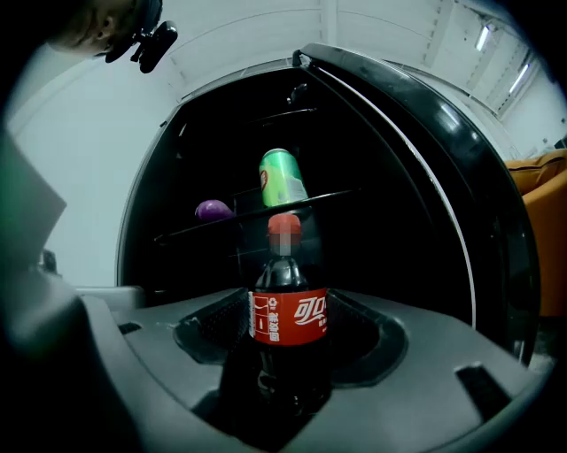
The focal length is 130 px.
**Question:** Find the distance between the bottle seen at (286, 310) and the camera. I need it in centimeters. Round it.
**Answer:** Depth: 7 cm.

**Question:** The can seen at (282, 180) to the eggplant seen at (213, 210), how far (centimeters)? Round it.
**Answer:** approx 10 cm

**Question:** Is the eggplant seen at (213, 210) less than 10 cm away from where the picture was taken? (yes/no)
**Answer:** No

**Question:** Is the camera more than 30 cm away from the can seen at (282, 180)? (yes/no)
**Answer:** No

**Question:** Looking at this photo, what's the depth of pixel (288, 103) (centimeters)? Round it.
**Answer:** I'd say 24 cm.

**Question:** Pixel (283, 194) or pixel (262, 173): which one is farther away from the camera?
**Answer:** Pixel (262, 173) is farther.

